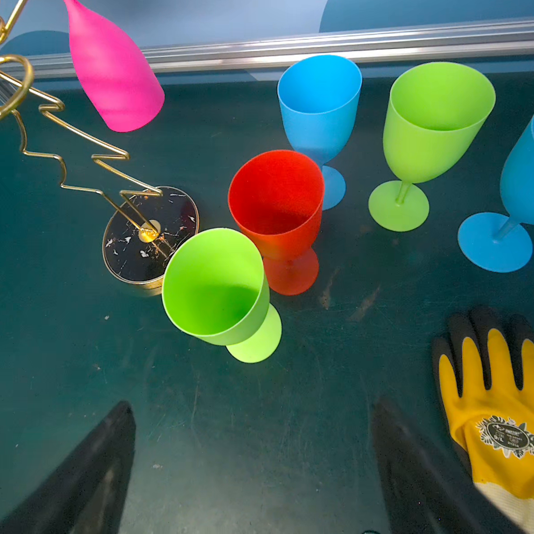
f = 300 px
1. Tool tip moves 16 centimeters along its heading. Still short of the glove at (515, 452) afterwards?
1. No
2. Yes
1
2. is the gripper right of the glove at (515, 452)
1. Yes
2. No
2
